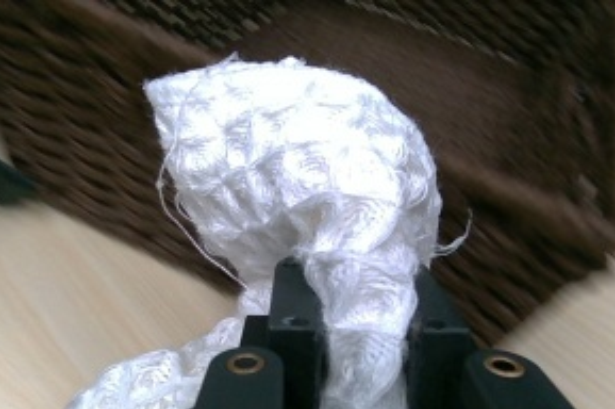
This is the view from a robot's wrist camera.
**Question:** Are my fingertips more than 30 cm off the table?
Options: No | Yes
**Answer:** No

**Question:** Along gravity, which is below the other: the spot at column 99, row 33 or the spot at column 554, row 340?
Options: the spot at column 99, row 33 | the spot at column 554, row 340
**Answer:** the spot at column 554, row 340

